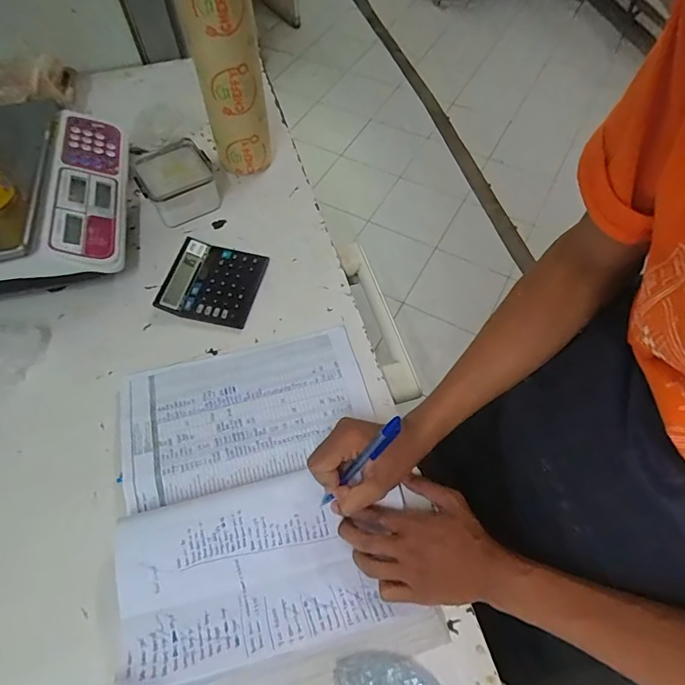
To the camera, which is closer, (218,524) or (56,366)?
(218,524)

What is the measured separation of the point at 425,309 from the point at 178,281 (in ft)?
3.772

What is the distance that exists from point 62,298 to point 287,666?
541 millimetres

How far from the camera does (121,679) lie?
399mm

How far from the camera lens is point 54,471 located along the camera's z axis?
1.720 ft

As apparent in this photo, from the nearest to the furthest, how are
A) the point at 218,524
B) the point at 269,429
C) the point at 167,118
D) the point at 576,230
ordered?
the point at 576,230 → the point at 218,524 → the point at 269,429 → the point at 167,118

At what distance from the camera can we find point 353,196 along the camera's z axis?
73.69 inches

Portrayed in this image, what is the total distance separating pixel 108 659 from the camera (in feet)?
1.446

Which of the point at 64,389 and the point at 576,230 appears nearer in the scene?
the point at 576,230

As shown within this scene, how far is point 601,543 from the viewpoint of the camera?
0.383m

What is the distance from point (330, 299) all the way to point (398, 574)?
1.194 ft

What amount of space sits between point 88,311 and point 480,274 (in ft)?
4.629

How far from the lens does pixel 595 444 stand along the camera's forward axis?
38.6 cm

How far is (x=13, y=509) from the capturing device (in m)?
0.500

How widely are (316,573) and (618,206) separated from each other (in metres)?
0.428

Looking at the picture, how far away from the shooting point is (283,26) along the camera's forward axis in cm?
229.3

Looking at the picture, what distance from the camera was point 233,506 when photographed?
0.477m

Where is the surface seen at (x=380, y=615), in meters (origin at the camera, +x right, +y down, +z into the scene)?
(0.037, 0.269, 0.447)

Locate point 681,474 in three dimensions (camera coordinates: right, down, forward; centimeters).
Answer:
(24.5, 9.5, 32.7)

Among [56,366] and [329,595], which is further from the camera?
[56,366]

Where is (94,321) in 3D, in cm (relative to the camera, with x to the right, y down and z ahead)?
(-34.2, -2.8, 62.4)

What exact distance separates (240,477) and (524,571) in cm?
30.6

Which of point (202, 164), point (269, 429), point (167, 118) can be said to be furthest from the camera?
point (167, 118)
